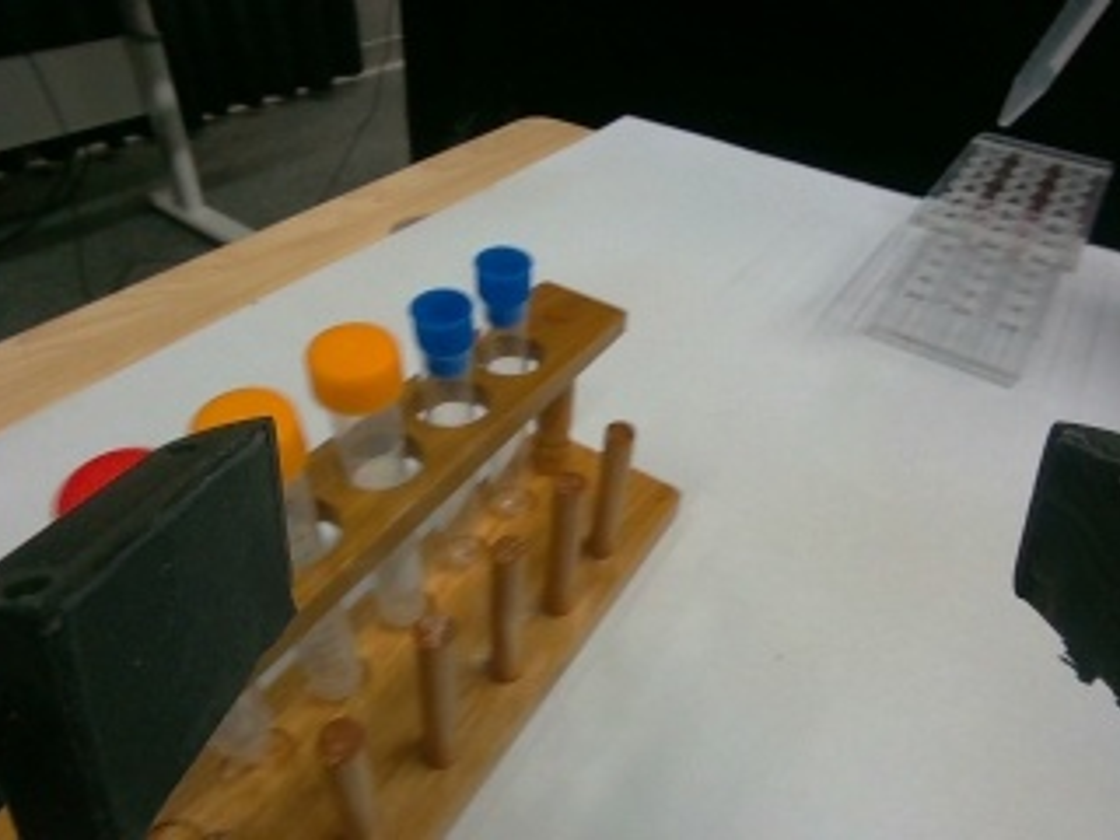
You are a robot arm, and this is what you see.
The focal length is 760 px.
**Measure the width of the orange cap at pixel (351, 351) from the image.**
1.9 cm

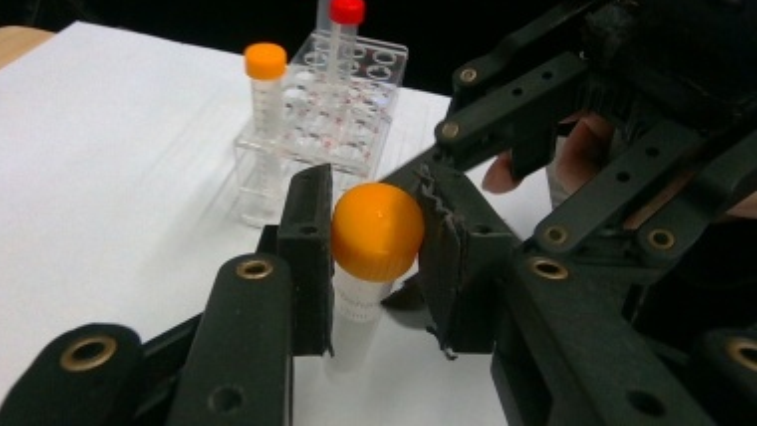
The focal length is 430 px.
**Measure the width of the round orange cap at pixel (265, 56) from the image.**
2.0 cm

